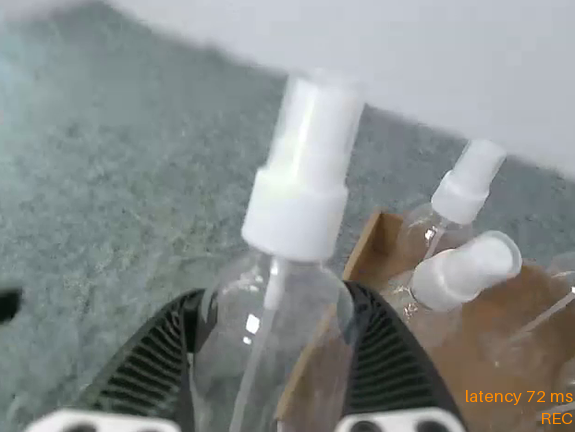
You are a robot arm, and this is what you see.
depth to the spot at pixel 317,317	4.1 inches
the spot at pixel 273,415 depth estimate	4.4 inches
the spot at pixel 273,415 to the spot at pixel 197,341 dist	1.1 inches
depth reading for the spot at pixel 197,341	4.3 inches
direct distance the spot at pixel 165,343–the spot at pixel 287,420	1.6 inches
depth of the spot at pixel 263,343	4.1 inches
